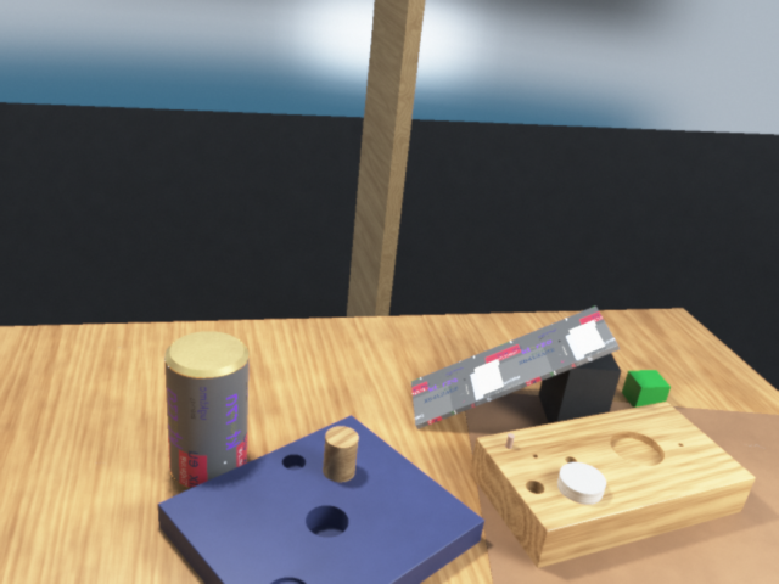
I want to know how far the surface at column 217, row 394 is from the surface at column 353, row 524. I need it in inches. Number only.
5.8
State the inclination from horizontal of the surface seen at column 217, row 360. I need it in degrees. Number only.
0
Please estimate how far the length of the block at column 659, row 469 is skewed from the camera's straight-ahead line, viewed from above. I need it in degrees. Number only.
65
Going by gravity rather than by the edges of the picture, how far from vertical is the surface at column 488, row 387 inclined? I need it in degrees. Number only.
59
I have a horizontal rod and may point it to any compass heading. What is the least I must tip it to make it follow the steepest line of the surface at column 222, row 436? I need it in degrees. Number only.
90
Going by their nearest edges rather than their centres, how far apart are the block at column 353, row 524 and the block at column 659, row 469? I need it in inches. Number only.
1.2
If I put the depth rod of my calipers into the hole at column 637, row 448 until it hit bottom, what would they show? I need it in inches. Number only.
0.3
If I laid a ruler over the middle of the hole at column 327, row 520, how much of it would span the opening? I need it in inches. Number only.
1.3
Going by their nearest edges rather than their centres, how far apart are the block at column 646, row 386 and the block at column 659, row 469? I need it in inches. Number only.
1.5
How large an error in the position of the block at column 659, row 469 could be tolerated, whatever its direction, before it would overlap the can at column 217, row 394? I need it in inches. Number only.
7.9
